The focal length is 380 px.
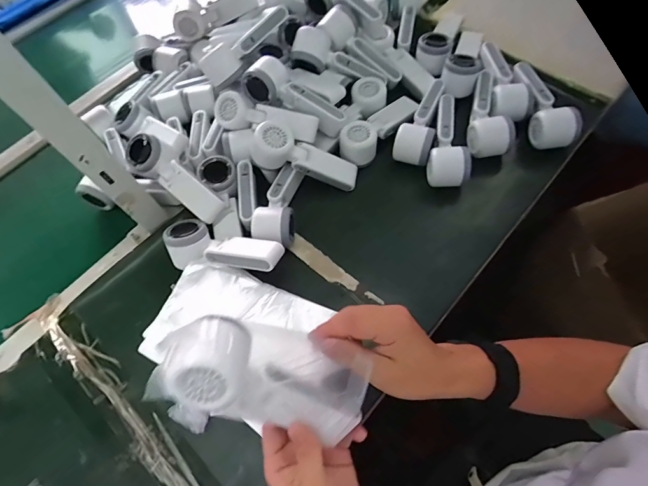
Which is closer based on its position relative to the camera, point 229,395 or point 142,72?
point 229,395

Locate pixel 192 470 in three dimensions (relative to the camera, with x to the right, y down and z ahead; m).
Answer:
(-0.154, 0.267, 0.449)

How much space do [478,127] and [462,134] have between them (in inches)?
1.03

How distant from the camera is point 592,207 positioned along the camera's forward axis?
0.75 m

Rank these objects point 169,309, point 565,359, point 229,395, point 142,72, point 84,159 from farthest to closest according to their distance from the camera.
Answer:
1. point 142,72
2. point 169,309
3. point 84,159
4. point 565,359
5. point 229,395

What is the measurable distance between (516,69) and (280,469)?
647mm

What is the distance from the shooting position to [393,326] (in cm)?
32.7

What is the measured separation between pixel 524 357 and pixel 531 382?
0.02 metres

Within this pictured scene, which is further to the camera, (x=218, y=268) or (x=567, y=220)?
(x=567, y=220)

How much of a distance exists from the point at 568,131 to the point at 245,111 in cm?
47.9

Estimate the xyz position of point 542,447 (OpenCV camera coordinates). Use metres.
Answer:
(0.309, 0.290, 0.542)

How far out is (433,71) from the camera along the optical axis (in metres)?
0.65

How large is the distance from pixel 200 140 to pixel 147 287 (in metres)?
0.25

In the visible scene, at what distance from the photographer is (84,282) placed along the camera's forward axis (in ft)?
1.88

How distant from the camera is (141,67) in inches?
29.55

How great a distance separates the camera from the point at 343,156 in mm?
620

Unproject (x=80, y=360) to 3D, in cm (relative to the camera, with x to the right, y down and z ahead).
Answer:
(-32.8, 15.8, 51.5)

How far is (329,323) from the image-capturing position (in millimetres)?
334

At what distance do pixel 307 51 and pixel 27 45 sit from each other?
871 millimetres

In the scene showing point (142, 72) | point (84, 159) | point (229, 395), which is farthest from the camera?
point (142, 72)

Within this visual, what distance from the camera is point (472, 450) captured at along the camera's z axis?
58.2 cm

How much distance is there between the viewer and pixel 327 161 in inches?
23.14

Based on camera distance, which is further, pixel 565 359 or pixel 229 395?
pixel 565 359
